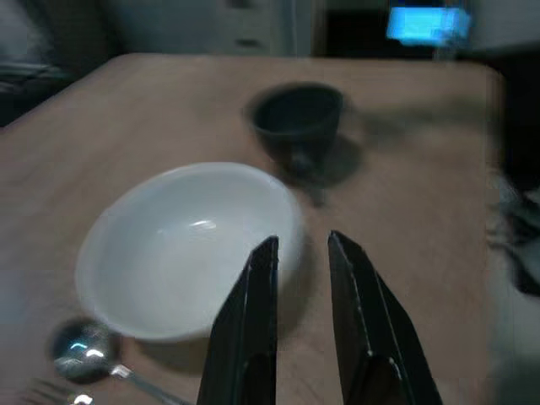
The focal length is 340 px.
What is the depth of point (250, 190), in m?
0.300
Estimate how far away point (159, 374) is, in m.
0.229
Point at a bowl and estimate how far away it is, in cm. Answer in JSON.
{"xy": [190, 245], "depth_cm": 29.5}
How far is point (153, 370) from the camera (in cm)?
23.1
